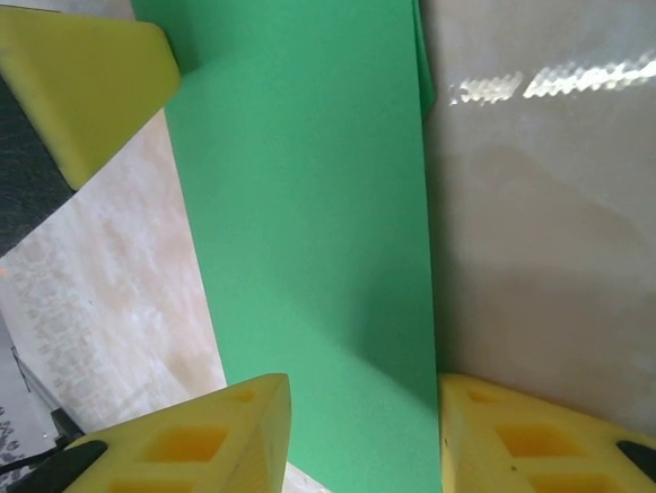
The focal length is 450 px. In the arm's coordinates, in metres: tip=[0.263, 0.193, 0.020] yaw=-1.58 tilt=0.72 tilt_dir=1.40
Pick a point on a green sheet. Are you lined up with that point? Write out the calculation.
Green sheet: pixel (294, 114)
Spot straight below the gripper: (393, 370)
Error right in the image ≈ -0.027 m
Error up in the image ≈ 0.055 m
Image right, in the arm's axes = (cos(yaw), sin(yaw)) = (cos(-1.58), sin(-1.58)) = (-0.009, -1.000)
Image up, in the arm's axes = (-sin(yaw), cos(yaw)) = (1.000, -0.009)
Move = error right · image right + error up · image up = -0.027 · (-0.009, -1.000) + 0.055 · (1.000, -0.009) = (0.055, 0.027) m
Goal = tip + move = (0.263, 0.193) + (0.055, 0.027) = (0.318, 0.220) m
Distance to move = √(0.055² + 0.027²) = 0.061 m
Lined up (within 0.02 m)? 0.061 ≥ 0.02, so no
